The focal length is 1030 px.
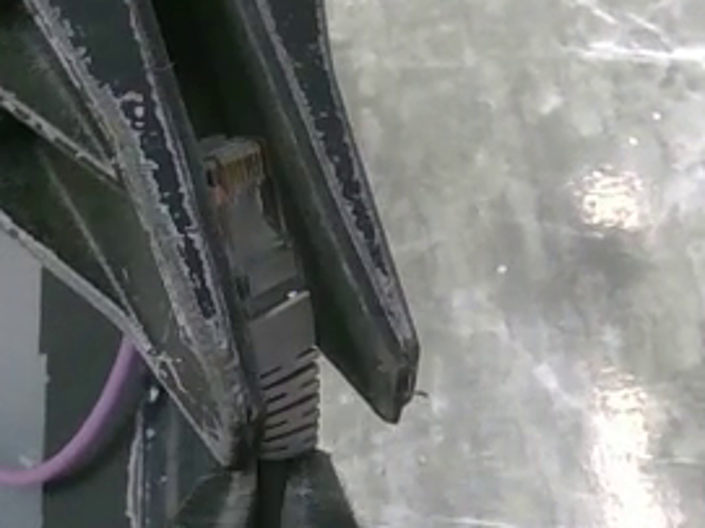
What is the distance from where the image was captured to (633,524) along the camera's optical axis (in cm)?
30.7

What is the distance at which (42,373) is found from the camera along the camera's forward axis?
1.480ft

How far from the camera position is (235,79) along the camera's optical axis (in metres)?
0.127

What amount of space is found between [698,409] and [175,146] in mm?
233

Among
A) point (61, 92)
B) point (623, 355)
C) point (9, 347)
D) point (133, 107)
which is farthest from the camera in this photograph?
point (9, 347)

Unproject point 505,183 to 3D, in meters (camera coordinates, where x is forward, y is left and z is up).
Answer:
(0.366, -0.053, 0.028)

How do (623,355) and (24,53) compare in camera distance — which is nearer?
(24,53)

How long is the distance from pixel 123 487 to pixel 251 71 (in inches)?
12.37

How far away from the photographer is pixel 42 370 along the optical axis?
0.451 metres

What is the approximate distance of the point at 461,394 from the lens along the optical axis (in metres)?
0.349

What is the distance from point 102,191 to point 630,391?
0.216 metres

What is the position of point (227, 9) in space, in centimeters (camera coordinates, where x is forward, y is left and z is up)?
(12.5, 1.5, 3.0)

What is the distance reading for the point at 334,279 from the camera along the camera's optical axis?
0.421ft

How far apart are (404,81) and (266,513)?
1.003 ft

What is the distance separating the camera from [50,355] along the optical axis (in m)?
0.450

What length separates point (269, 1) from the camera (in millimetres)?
125

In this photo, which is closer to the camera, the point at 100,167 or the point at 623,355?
the point at 100,167

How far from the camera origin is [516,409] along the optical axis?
0.337 metres

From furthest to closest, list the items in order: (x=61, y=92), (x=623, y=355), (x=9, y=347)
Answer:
(x=9, y=347) → (x=623, y=355) → (x=61, y=92)

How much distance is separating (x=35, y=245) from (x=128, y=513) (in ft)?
0.896

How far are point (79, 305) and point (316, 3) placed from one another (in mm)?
345

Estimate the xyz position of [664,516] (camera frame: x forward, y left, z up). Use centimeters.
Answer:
(30.3, -9.3, -7.5)

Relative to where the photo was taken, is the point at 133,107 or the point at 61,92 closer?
the point at 133,107
